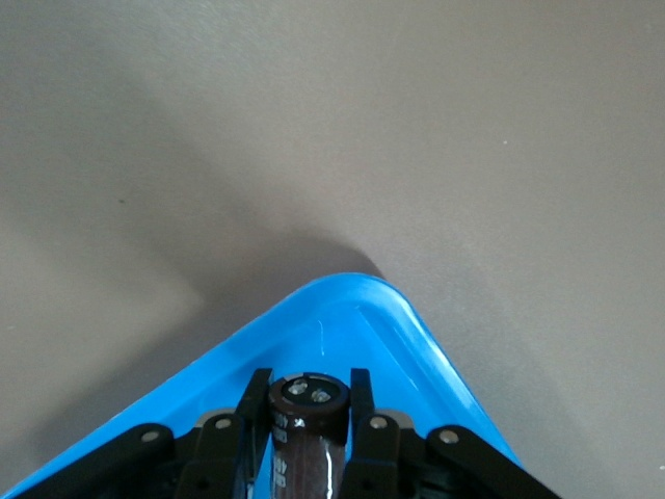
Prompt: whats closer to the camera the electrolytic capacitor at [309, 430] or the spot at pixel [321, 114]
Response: The electrolytic capacitor at [309, 430]

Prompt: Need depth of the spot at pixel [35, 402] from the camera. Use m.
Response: 0.216 m

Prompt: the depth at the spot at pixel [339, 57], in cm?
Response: 18.9 cm

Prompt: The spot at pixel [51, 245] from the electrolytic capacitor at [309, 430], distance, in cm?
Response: 16.2 cm

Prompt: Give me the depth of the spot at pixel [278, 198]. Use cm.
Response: 20.2 cm

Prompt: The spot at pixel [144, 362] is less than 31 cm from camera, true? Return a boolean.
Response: True

